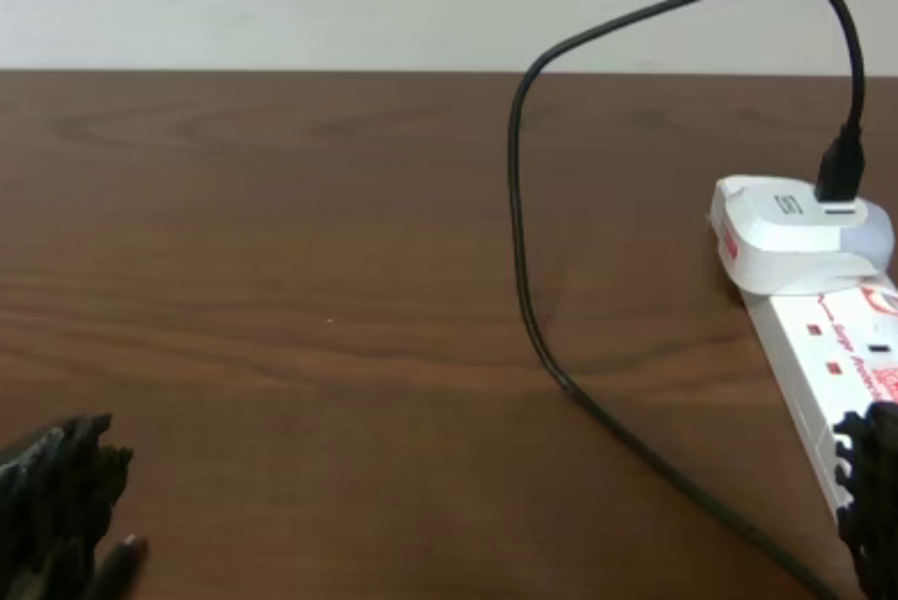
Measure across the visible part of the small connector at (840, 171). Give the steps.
Real span: about 3.5 cm
Edge pixels: (833, 200), (852, 124)
Span in pixels = sqrt((852 - 833)^2 + (200 - 124)^2) = 78 px
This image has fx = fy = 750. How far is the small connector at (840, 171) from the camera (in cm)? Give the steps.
Distance from the camera = focal length * real span / span in pixels = 750 * 3.5 / 78 = 33.7 cm
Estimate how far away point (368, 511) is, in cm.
26.9
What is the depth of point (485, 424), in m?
0.30
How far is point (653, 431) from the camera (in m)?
0.29
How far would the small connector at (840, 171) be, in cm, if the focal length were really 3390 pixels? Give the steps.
Distance from the camera = focal length * real span / span in pixels = 3390 * 3.5 / 78 = 152.1 cm
